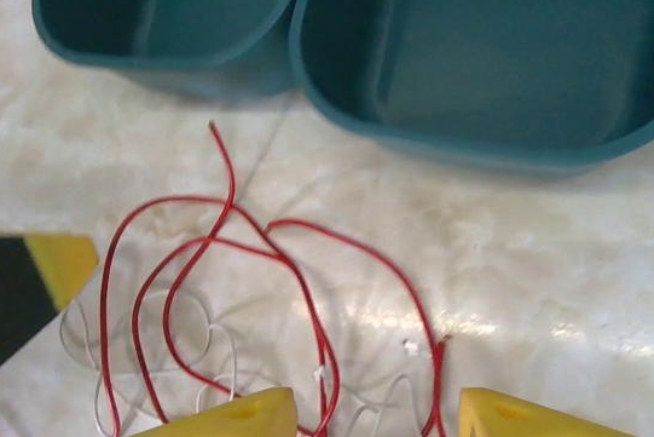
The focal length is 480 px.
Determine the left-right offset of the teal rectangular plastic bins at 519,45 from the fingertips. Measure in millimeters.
About 74 millimeters right, I think.
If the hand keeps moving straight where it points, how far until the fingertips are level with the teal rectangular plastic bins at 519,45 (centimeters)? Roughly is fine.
19 centimeters along the approach axis.
